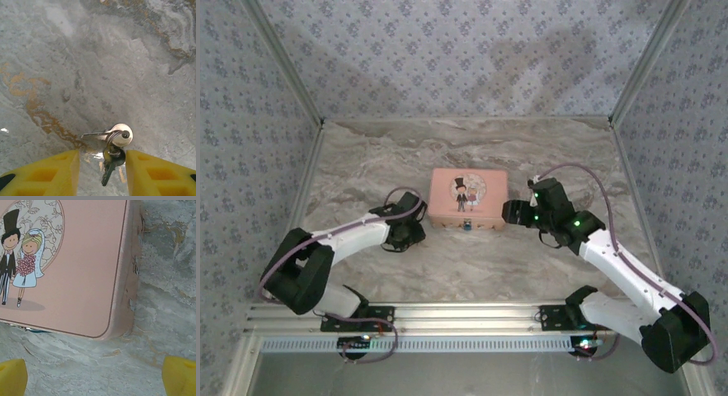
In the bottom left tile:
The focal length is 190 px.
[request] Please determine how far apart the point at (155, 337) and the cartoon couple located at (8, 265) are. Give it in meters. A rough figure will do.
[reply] 0.20 meters
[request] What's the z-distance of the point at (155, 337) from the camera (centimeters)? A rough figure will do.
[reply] 23 centimeters
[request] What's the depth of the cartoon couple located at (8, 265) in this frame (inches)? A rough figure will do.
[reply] 9 inches
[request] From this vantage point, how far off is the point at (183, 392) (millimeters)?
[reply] 76 millimeters
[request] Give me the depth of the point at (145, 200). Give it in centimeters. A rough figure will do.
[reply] 26 centimeters
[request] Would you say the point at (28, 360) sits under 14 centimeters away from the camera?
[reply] No
